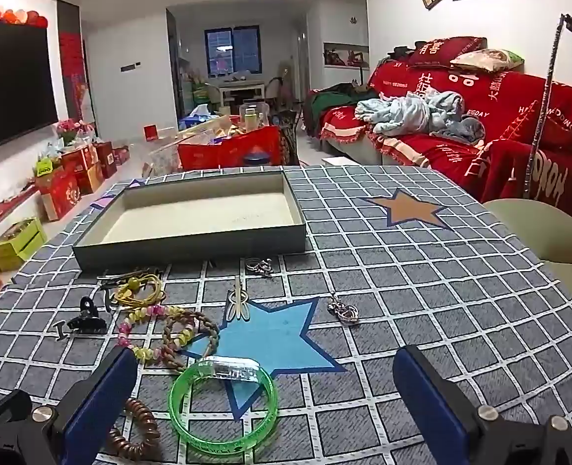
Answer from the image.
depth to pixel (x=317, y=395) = 18.9cm
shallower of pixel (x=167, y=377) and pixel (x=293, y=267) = Pixel (x=167, y=377)
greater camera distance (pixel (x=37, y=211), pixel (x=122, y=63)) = Pixel (x=122, y=63)
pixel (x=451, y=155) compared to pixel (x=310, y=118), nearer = Pixel (x=451, y=155)
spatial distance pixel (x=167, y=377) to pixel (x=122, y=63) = 515.6cm
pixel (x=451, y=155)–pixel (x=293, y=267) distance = 116.4cm
